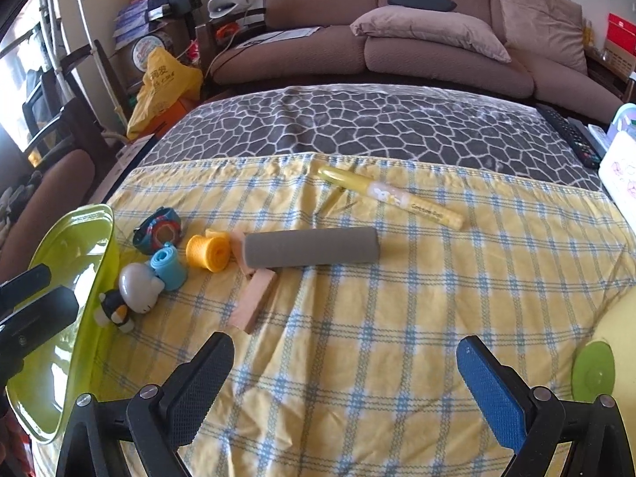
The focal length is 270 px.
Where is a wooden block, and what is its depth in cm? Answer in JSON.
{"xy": [253, 298], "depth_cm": 19.1}
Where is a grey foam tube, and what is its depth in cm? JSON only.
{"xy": [284, 248], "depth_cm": 19.3}
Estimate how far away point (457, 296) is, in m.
0.190
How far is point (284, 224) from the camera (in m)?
0.236
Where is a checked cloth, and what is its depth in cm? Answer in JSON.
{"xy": [343, 421], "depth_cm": 14.7}
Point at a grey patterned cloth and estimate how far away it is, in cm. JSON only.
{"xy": [396, 121], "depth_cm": 33.8}
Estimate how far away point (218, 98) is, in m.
0.806
